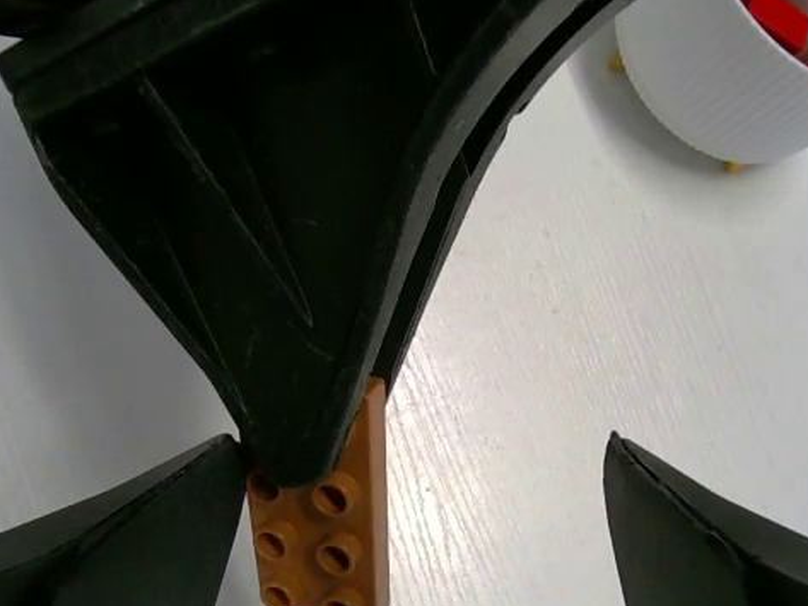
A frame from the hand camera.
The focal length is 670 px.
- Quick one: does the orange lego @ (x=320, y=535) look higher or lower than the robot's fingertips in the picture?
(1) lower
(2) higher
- (1)
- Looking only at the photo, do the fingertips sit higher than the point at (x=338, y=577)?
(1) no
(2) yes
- (2)
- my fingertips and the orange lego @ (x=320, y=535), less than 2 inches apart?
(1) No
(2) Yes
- (2)
